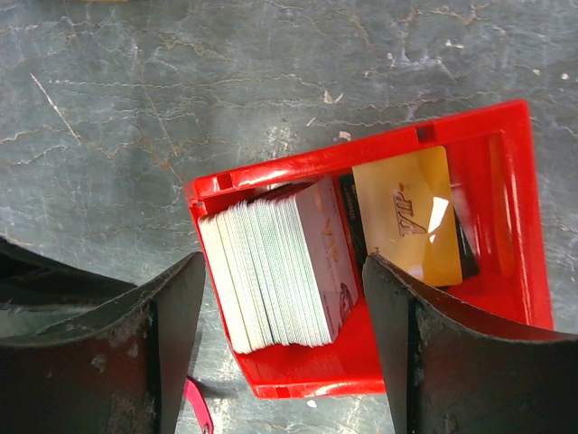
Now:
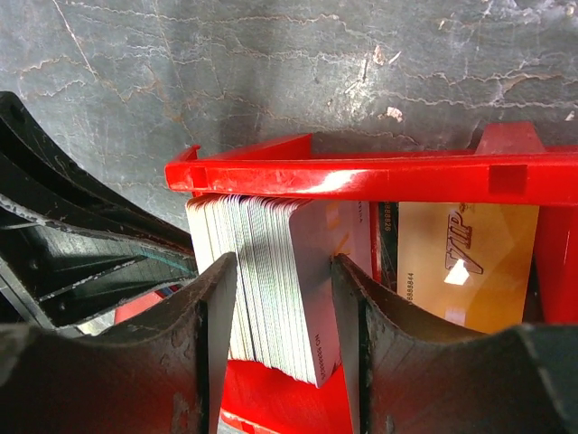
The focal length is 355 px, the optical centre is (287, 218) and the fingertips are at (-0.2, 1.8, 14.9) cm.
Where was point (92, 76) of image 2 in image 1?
[75, 140]
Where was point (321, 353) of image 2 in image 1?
[329, 310]
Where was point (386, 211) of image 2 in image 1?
[348, 204]
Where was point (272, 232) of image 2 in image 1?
[277, 222]
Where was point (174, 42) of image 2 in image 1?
[160, 103]
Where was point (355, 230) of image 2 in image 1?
[332, 216]
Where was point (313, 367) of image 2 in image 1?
[327, 326]
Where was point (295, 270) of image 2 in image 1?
[303, 242]
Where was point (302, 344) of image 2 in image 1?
[312, 310]
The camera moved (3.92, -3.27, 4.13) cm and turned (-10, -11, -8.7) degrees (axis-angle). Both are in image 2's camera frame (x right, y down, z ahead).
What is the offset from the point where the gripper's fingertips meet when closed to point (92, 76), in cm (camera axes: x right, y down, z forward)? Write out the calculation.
In image 1: (75, 140)
Lens distortion: small
With the camera's turn undone = (75, 140) rotated by (10, 11, 8.7) degrees = (167, 56)
Disparity in x = 167 - 92 = 75 px
Pixels from centre = 167 - 287 = -120 px
Depth = (focal length * move right - pixels from centre * move ahead) / disparity = (355 * 3.92 - (-120) * 4.13) / 75 = (1391.6 - (-495.6)) / 75 = 1887.2 / 75 = 25.2 cm
Right of the camera ≈ -14.0 cm
Down from the camera ≈ -10.2 cm
From the fingertips = (right, down, depth) - fingertips = (-14.0, -10.2, 25.2) - (-0.2, 1.8, 14.9) = (-13.8, -12.0, 10.3) cm
Between the fingers? no
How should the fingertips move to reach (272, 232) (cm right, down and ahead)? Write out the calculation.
In image 1: (277, 222)
Lens distortion: small
With the camera's turn undone = (277, 222) rotated by (10, 11, 8.7) degrees = (350, 163)
Disparity in x = 350 - 272 = 78 px
Pixels from centre = 350 - 287 = 63 px
Depth = (focal length * move right - pixels from centre * move ahead) / disparity = (355 * 3.92 - 63 * 4.13) / 78 = (1391.6 - 260.19) / 78 = 1131.41 / 78 = 14.5 cm
Right of the camera = (x - centre x) * depth / focal length = (272 - 287) * 14.5 / 355 = -0.6 cm
Down from the camera = (y - centre y) * depth / focal length = (232 - 218) * 14.5 / 355 = 0.6 cm
From the fingertips = (right, down, depth) - fingertips = (-0.6, 0.6, 14.5) - (-0.2, 1.8, 14.9) = (-0.4, -1.2, -0.4) cm
Between the fingers? maybe
